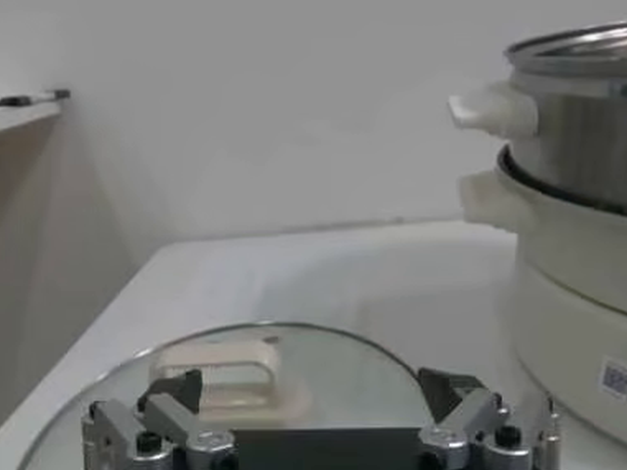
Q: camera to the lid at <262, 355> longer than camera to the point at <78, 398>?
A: No
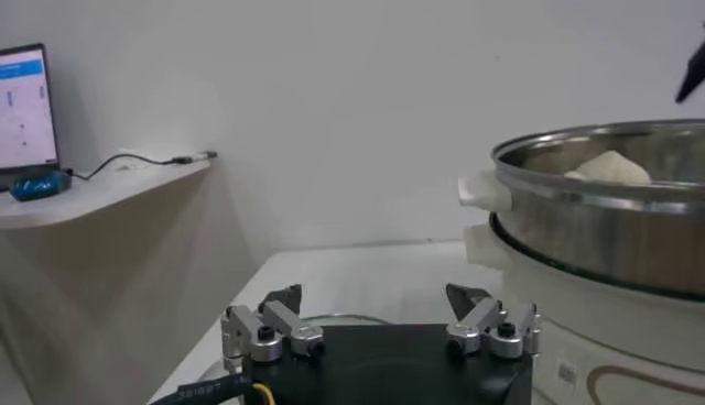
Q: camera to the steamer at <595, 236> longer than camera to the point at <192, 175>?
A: No
